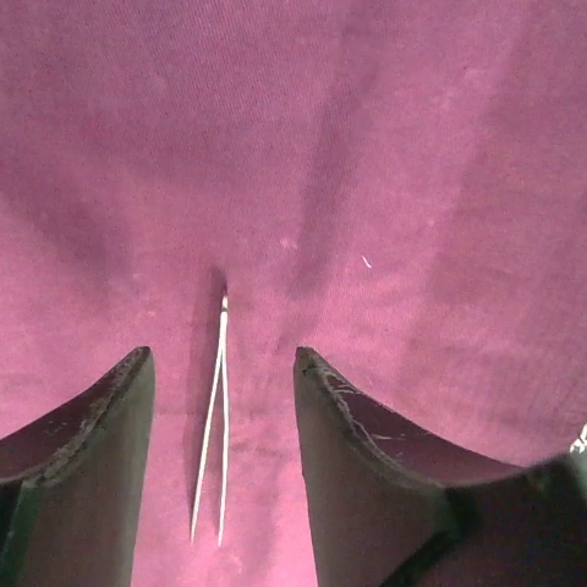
**Question:** Determine whether the tweezers is within 30 mm of the end-effector fingertips. Answer yes or no.
**Answer:** Yes

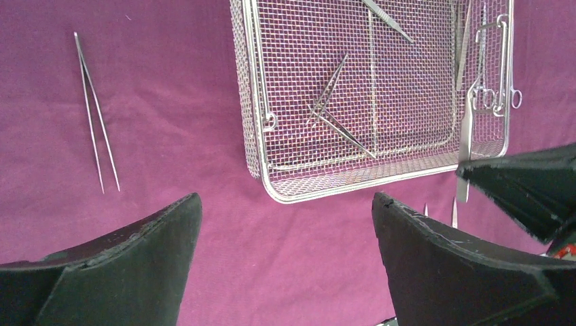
**Question:** Determine whether the tweezers at [81, 56] is within 500 mm of the end-effector fingertips. Answer yes or no.
**Answer:** Yes

